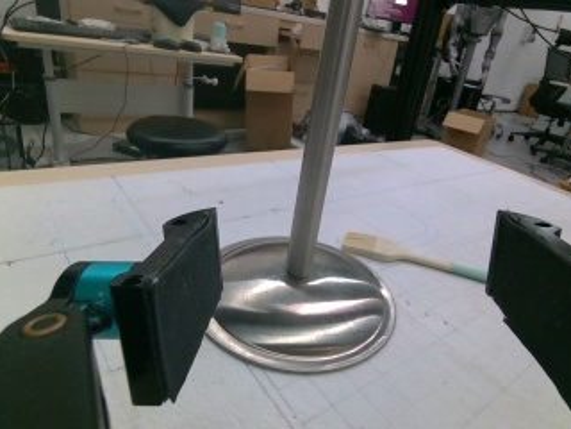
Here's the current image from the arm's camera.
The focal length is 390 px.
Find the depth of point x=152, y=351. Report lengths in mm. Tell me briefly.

The z-distance from the camera to point x=152, y=351 is 70 millimeters.

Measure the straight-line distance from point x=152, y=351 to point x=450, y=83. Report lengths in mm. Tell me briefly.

Point x=152, y=351 and point x=450, y=83 are 3933 millimeters apart.

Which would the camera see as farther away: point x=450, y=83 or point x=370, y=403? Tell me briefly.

Between point x=370, y=403 and point x=450, y=83, the one that lies farther from the camera is point x=450, y=83.

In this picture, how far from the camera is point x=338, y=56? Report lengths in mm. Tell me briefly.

The distance between the lens and point x=338, y=56 is 206 millimeters.

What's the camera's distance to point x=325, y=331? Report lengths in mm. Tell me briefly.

Looking through the camera, point x=325, y=331 is about 243 millimeters away.

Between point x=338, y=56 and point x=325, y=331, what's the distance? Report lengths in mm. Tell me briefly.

The real-world distance between point x=338, y=56 and point x=325, y=331 is approximately 163 millimeters.

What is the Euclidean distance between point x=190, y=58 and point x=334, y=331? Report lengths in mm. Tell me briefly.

The Euclidean distance from point x=190, y=58 to point x=334, y=331 measures 1492 millimeters.

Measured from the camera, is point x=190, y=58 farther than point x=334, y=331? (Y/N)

Y

